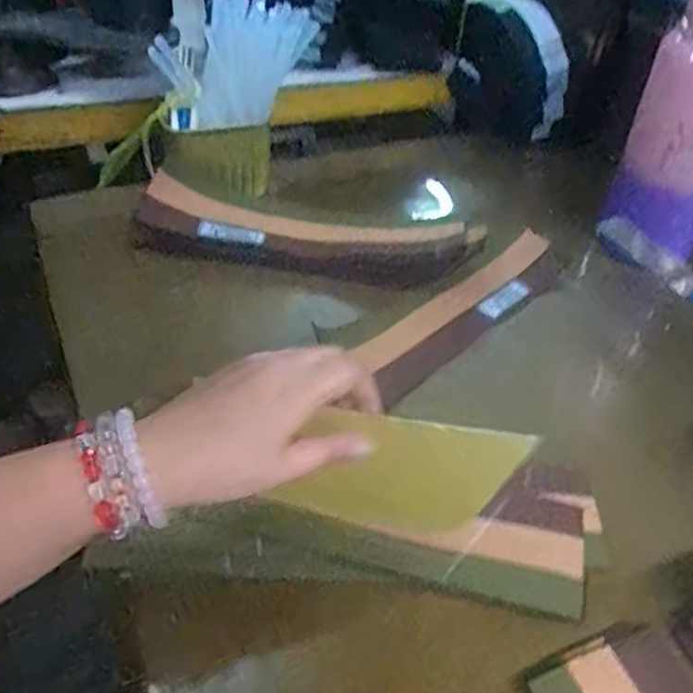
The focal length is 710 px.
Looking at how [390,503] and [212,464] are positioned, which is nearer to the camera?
[212,464]

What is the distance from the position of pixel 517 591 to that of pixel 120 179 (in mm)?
568

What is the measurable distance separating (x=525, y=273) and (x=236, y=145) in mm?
305

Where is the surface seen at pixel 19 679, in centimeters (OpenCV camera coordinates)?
(-16.2, 16.5, 36.2)

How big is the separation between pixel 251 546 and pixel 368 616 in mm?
80

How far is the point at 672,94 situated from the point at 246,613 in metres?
0.522

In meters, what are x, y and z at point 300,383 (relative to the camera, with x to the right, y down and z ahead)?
(-0.023, 0.019, 0.359)

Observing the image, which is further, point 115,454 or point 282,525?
point 282,525

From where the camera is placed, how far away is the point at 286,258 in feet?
2.097

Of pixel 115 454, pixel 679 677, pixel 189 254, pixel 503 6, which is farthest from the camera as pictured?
pixel 503 6

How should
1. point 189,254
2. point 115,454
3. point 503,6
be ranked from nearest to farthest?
point 115,454
point 189,254
point 503,6

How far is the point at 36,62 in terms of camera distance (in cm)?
70.4

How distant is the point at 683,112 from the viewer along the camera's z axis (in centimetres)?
58.3

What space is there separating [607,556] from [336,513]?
0.168 meters

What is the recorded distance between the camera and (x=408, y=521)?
0.427 meters

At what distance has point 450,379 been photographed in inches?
22.32

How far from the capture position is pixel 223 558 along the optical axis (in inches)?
16.48

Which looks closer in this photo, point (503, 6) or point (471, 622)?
point (471, 622)

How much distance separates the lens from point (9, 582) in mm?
337

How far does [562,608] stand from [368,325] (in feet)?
0.918

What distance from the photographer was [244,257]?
25.17 inches

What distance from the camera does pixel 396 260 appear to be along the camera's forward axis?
635mm

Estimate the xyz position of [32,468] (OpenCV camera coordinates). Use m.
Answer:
(-0.146, 0.057, 0.338)
